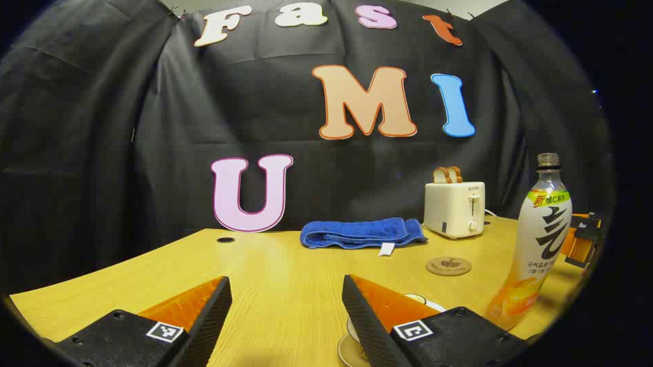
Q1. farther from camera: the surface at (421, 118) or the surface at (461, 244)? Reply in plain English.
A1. Looking at the surface at (421, 118) and the surface at (461, 244), the one further back is the surface at (421, 118).

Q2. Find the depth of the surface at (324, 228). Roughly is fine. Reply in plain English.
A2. The surface at (324, 228) is at a depth of 58 cm.

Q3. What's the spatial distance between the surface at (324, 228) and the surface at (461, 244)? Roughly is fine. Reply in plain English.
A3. Taking depth into account, the surface at (324, 228) and the surface at (461, 244) are 37 cm apart.

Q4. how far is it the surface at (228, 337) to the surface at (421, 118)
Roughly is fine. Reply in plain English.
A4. Taking depth into account, the surface at (228, 337) and the surface at (421, 118) are 88 cm apart.

